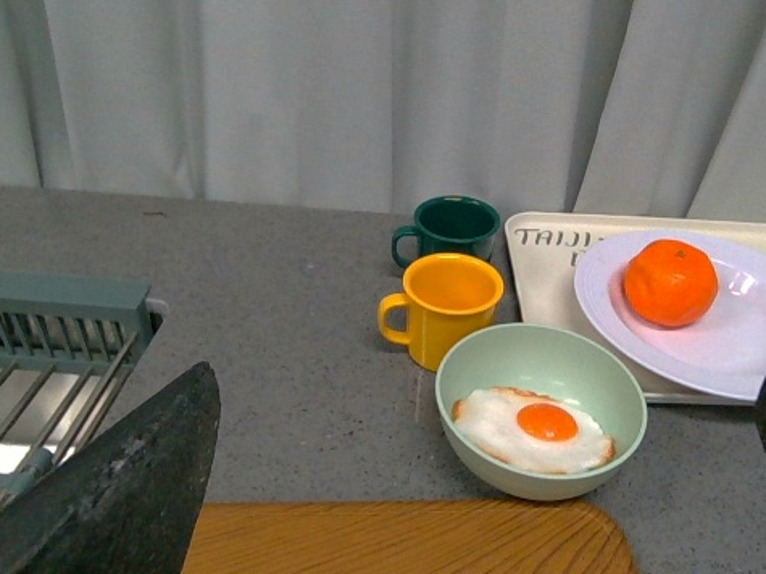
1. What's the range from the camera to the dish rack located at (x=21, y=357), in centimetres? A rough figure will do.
57 cm
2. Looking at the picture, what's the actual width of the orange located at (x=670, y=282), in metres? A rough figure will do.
0.07 m
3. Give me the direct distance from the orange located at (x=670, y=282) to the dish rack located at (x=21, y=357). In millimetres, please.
567 mm
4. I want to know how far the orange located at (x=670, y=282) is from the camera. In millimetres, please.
522 mm
